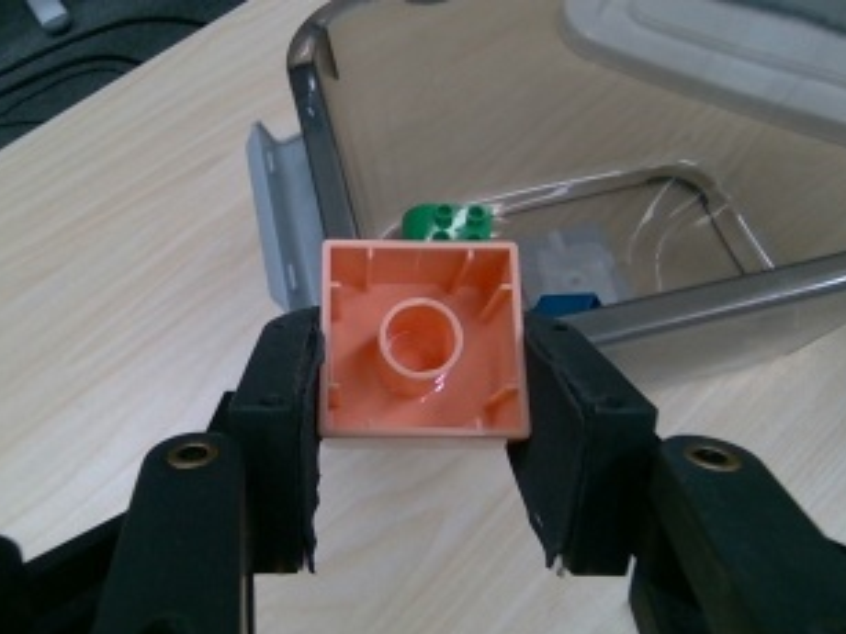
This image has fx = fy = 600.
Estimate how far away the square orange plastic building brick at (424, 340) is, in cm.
10.4
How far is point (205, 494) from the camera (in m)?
0.064
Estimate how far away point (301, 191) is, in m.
0.225
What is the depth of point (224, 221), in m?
0.352
